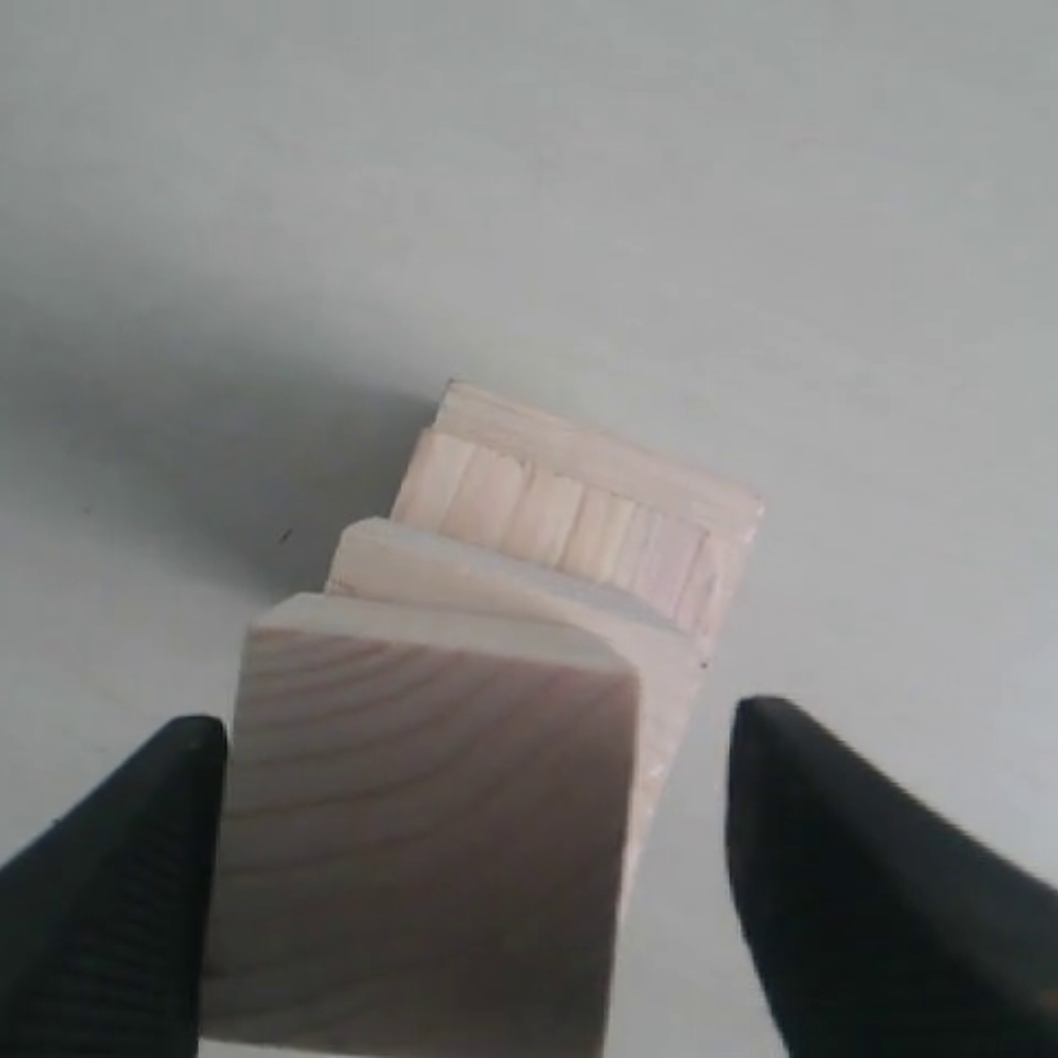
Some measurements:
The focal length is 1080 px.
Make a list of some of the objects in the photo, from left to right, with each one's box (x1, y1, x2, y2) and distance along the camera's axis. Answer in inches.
wooden block: [203, 595, 639, 1058], 4.0 in
wooden block: [392, 430, 478, 531], 7.6 in
wooden block: [434, 381, 763, 542], 9.9 in
wooden block: [439, 445, 527, 549], 7.6 in
wooden block: [498, 465, 584, 569], 7.5 in
wooden block: [560, 487, 637, 584], 7.6 in
wooden block: [606, 505, 663, 595], 7.5 in
wooden block: [628, 514, 710, 619], 7.5 in
wooden block: [674, 536, 741, 639], 7.5 in

